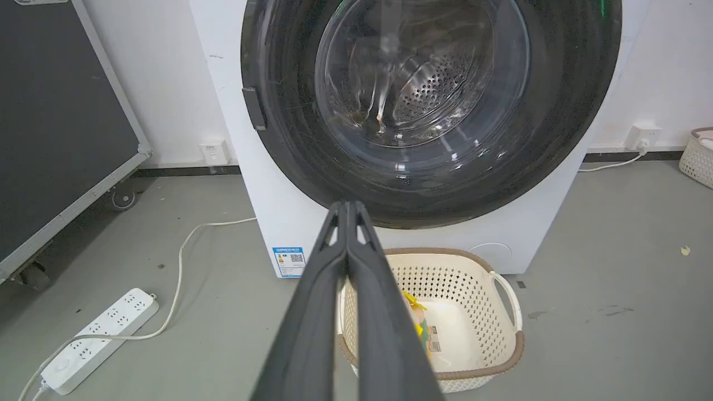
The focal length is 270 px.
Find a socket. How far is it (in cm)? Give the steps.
Position in the image: (644, 130)
Opposite edges: (635, 151), (650, 121)
Apparent span = sqrt((650 - 635)**2 + (151 - 121)**2) = 34 px
Physical span ~ 12.2 cm
Depth = focal length * physical span / apparent span = 270 * 12.2 / 34 = 96.9 cm
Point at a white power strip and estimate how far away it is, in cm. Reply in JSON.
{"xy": [82, 355], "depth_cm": 54.8}
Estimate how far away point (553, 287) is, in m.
0.64
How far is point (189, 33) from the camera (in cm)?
82.6
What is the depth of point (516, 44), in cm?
36.8
